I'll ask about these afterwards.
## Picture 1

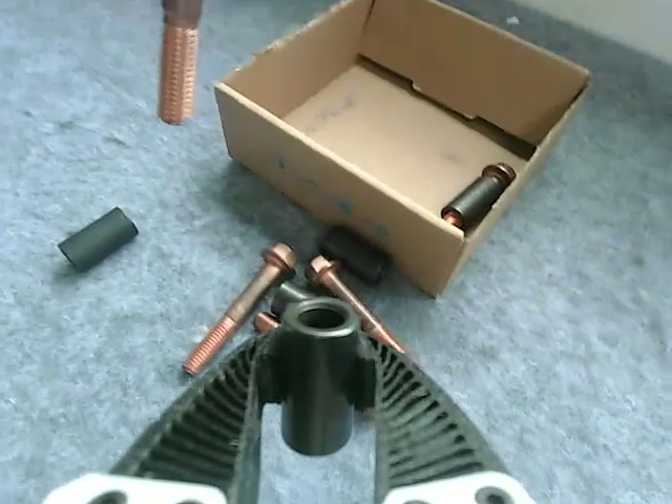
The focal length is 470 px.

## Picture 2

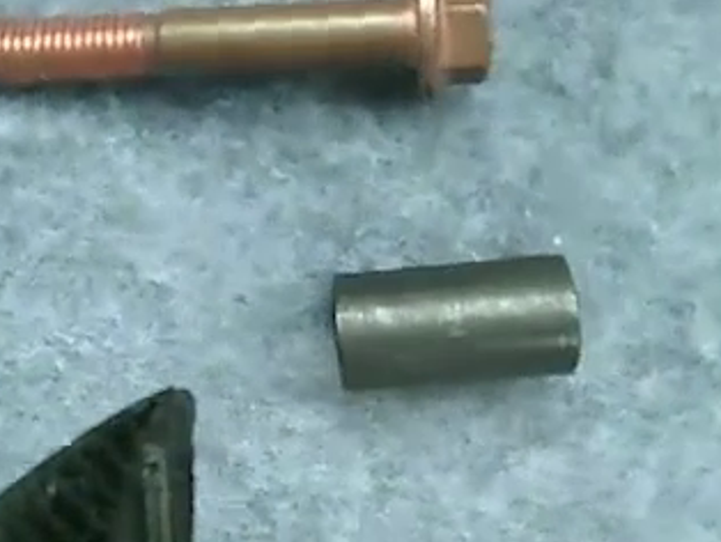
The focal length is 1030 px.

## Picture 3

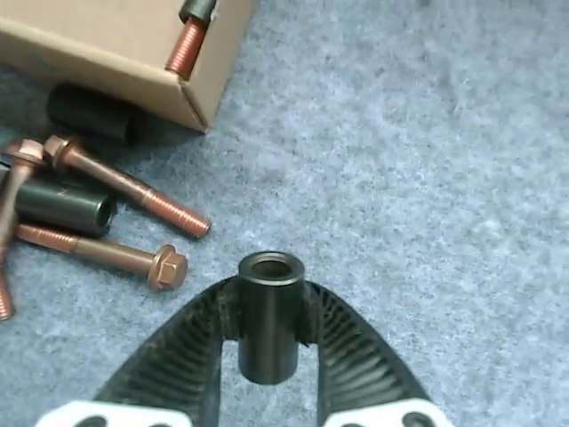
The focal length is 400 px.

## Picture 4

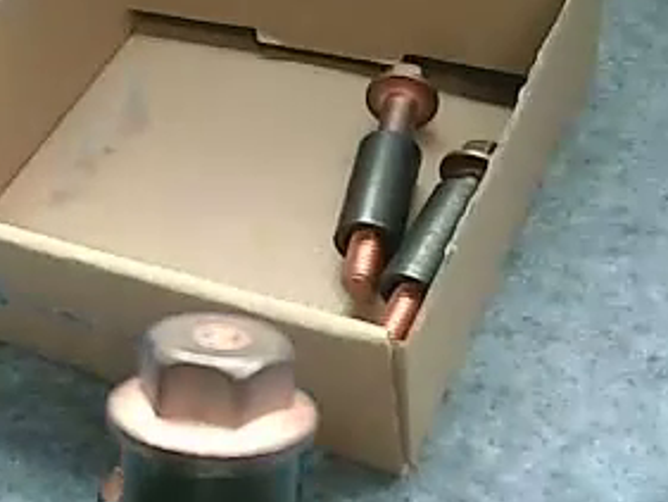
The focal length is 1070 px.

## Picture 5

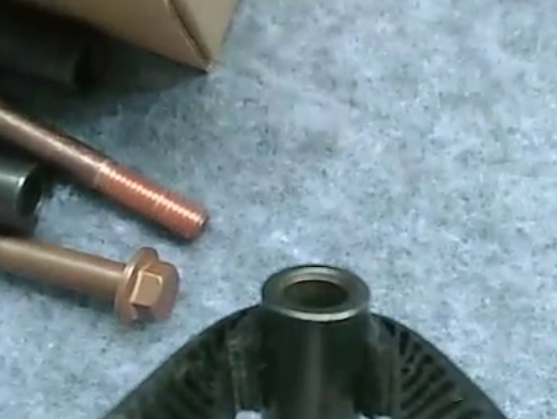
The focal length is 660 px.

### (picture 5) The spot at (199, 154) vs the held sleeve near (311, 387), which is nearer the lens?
The held sleeve near (311, 387) is in front.

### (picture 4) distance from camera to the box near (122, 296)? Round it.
About 23cm from the camera.

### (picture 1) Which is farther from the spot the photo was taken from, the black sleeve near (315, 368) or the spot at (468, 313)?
I think the spot at (468, 313).

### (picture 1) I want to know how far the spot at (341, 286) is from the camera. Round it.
I'd estimate 23cm.

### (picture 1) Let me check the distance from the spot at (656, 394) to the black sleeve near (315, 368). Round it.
Straight line: 19cm.

